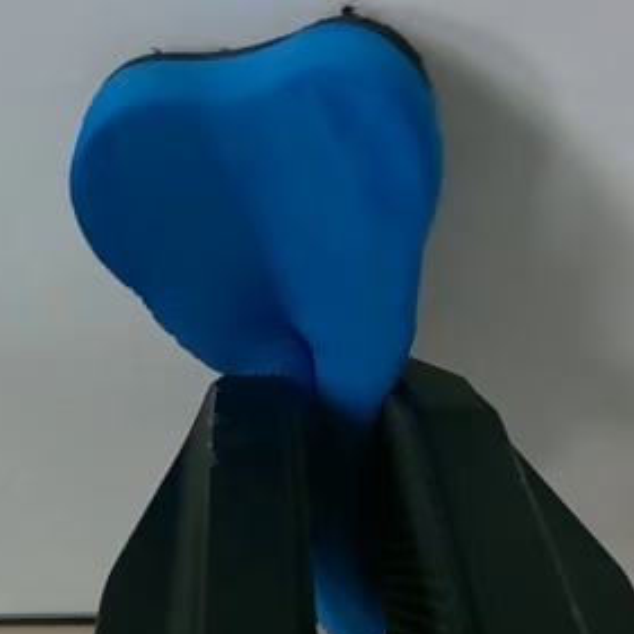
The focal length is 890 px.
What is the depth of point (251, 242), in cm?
8.2
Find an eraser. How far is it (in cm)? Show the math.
Location: (260, 197)
Edges: (198, 356), (332, 21)
Apparent size = sqrt((332 - 198)**2 + (356 - 21)**2) = 361 px
Real size ~ 3.5 cm
Distance = focal length * real size / apparent size = 890 * 3.5 / 361 = 8.6 cm
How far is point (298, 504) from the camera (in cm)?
6.8
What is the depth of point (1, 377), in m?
0.126
